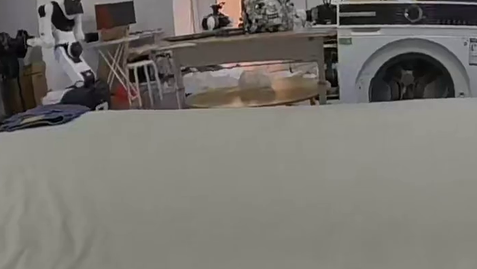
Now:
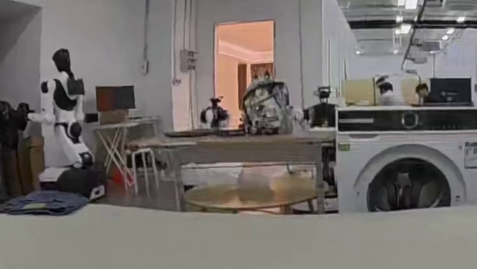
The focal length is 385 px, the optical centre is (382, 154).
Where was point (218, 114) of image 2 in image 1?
[220, 20]
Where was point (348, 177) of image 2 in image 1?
[350, 72]
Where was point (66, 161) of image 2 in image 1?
[68, 82]
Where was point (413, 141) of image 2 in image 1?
[416, 36]
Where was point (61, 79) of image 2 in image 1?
[58, 0]
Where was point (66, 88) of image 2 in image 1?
[64, 8]
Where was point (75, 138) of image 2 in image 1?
[76, 57]
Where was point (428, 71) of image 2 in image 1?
out of view
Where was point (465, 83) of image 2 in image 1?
out of view
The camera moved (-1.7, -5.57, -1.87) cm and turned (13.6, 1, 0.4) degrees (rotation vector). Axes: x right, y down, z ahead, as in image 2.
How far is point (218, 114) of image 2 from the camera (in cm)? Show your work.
Same point in image 1: (220, 20)
Lens distortion: too large to triangulate
Estimated depth ≈ 361.9 cm
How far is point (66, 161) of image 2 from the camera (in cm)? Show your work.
Same point in image 1: (68, 82)
Lens distortion: too large to triangulate
Estimated depth ≈ 318.8 cm
